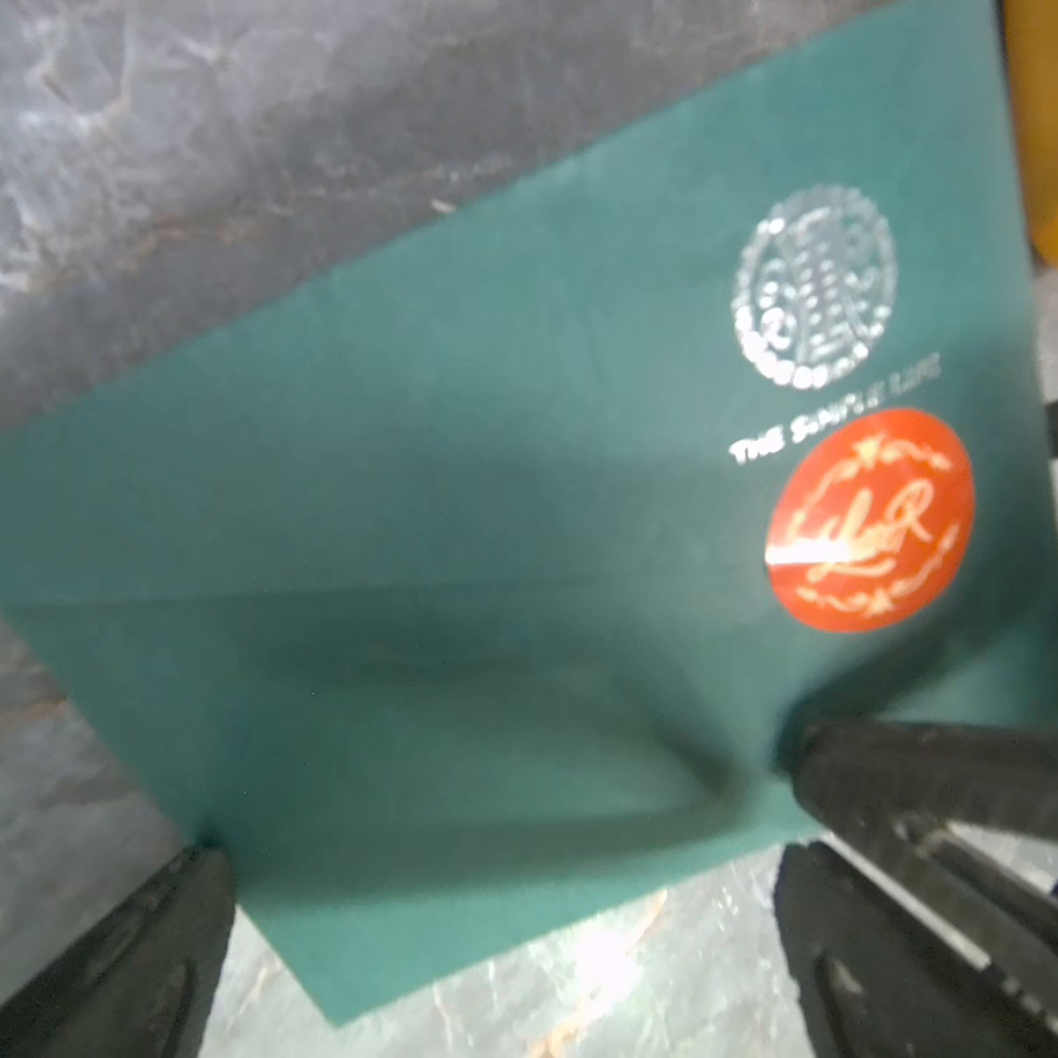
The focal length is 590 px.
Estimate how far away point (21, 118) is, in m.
0.08
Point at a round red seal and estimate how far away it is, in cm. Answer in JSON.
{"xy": [869, 521], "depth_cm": 9.0}
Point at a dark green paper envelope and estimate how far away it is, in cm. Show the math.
Location: (439, 567)
Opposite edges: (135, 774), (1035, 336)
Apparent size = √((1035 - 135)² + (774 - 336)²) = 1001 px
Actual size ≈ 14.9 cm
Depth = focal length × actual size / apparent size = 590 × 14.9 / 1001 = 8.8 cm
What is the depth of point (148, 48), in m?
0.08
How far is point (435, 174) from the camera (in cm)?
10.1
